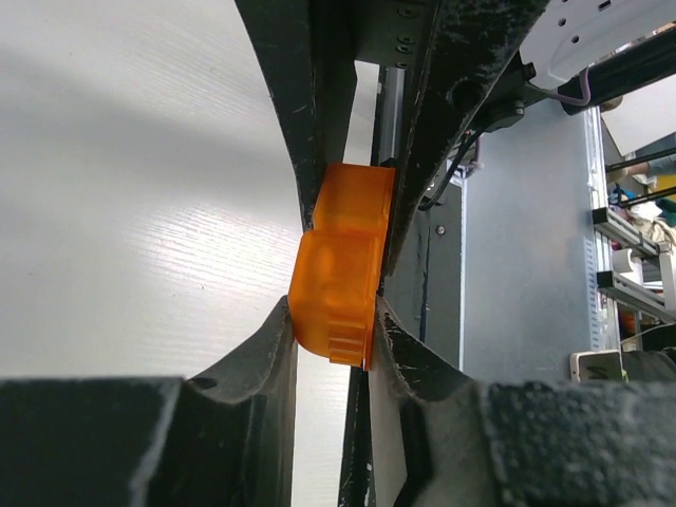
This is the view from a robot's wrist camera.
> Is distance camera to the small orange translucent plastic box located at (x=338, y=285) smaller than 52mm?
no
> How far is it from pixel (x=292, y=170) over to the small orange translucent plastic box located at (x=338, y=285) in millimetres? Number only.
274
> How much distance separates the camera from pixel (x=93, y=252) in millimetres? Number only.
267
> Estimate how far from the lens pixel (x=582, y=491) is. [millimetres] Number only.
29
